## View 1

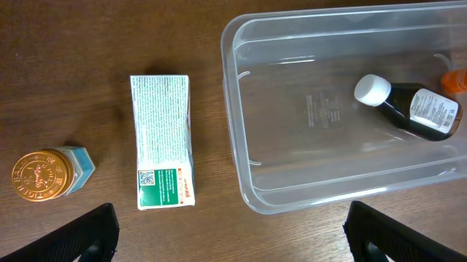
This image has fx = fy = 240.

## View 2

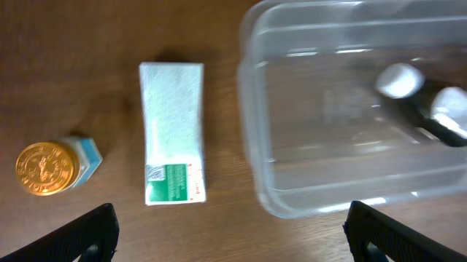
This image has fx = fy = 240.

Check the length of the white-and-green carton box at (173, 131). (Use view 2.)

about 120 mm

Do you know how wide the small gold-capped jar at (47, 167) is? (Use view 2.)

about 37 mm

